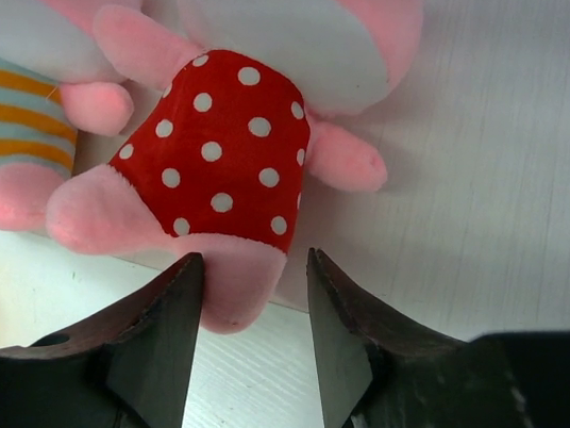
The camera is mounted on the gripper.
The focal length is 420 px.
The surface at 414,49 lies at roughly 16 cm from the camera.
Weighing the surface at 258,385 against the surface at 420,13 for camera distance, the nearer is the surface at 420,13.
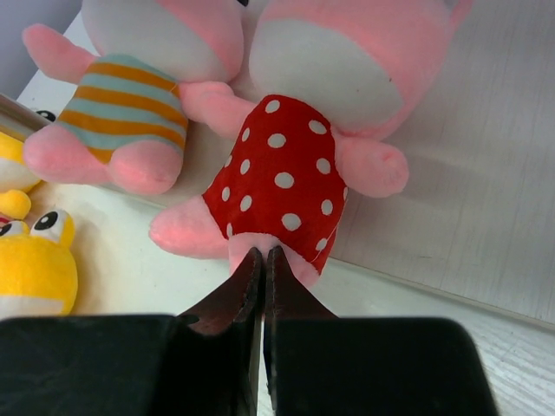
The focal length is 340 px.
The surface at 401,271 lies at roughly 18 cm from the camera.
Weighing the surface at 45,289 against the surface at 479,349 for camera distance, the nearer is the surface at 479,349.
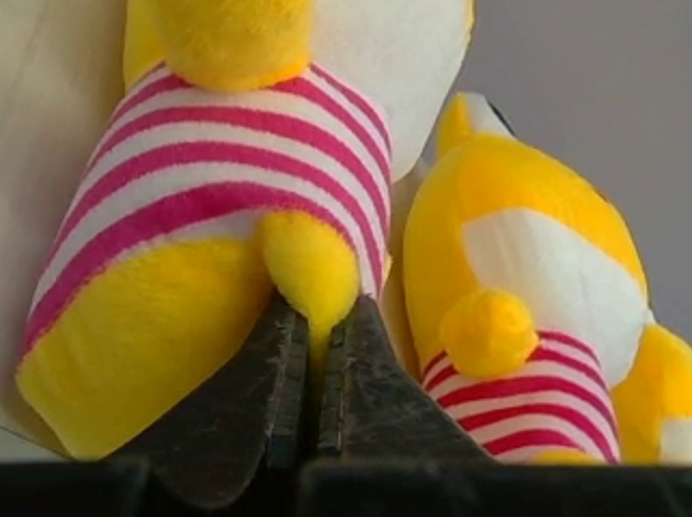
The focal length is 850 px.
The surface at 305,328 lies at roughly 12 cm from the camera.
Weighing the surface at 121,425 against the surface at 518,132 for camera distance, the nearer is the surface at 121,425.
